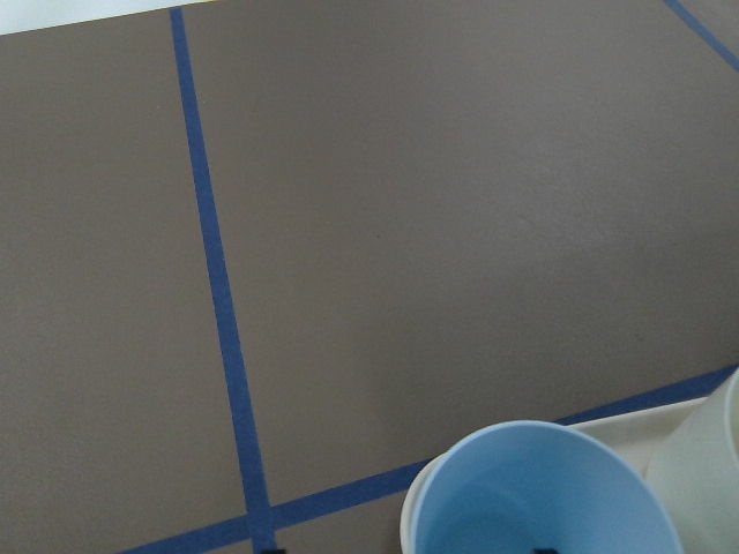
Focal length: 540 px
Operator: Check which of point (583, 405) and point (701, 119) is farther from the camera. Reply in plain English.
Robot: Point (701, 119) is further.
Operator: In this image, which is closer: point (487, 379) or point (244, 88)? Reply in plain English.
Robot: Point (487, 379).
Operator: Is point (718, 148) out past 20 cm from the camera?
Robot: yes
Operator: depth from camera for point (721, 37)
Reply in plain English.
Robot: About 42.0 cm from the camera.
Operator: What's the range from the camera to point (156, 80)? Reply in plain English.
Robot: Estimated at 38.6 cm.
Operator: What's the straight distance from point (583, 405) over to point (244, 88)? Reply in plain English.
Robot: That's roughly 30.1 cm.
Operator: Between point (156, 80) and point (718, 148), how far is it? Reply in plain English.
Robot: Straight line: 39.1 cm.
